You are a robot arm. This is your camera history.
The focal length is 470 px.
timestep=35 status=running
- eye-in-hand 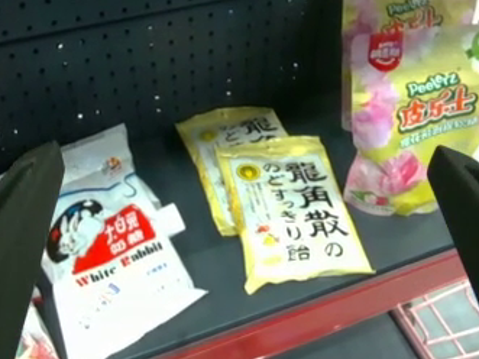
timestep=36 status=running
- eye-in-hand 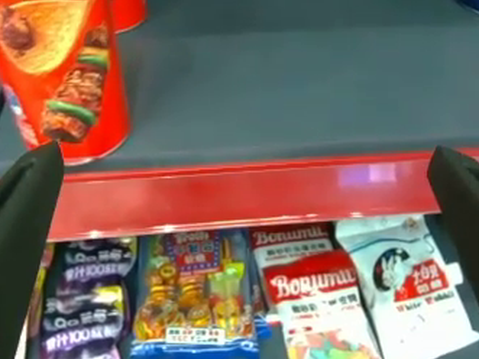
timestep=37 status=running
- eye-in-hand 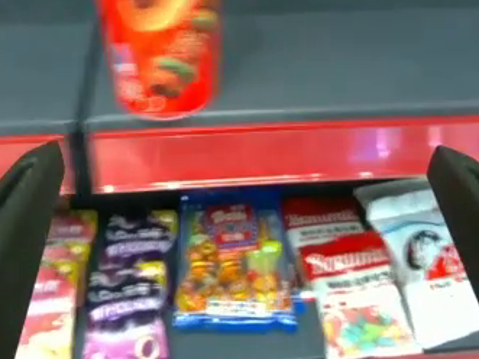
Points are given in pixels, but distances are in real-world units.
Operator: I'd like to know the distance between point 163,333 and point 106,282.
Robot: ~11.4 centimeters
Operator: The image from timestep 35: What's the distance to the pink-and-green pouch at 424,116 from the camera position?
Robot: ~47.3 centimeters
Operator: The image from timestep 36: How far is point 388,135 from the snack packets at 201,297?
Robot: ~40.0 centimeters
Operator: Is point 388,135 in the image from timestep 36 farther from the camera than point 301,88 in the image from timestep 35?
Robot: no
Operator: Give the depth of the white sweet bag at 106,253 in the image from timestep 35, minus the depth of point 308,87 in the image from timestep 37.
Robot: 11.9 centimeters
